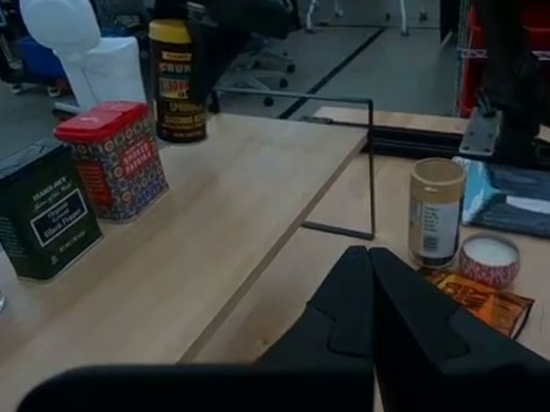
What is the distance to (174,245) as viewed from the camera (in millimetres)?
359

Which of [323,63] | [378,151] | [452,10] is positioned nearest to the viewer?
[378,151]

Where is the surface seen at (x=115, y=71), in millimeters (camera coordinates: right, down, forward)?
(-827, -706, 2498)

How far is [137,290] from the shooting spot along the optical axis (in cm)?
32.0

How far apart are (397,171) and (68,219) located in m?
0.486

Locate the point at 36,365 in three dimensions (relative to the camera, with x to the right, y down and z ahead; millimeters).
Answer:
(-132, 89, 277)

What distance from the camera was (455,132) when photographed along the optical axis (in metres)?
0.762

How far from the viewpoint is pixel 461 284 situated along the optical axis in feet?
1.510

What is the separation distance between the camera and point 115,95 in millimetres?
2570

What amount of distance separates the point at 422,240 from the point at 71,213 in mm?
338

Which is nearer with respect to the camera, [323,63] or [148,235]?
[148,235]

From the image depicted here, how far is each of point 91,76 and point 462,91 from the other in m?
1.865

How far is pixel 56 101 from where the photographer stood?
350.9cm

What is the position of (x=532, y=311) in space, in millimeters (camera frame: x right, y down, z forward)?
(254, 106, 431)

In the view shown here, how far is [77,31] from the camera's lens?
2334 mm

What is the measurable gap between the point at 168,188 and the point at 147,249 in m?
0.088

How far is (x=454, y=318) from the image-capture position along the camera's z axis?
68mm

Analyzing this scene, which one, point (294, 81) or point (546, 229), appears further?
point (294, 81)

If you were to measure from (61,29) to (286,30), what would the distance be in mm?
2319

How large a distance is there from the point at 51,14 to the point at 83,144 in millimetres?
2310

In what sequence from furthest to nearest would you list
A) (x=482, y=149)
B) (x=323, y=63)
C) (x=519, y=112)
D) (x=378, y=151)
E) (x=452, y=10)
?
(x=452, y=10) → (x=323, y=63) → (x=378, y=151) → (x=482, y=149) → (x=519, y=112)

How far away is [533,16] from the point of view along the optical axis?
1771 millimetres

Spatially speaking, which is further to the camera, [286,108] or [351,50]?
[351,50]
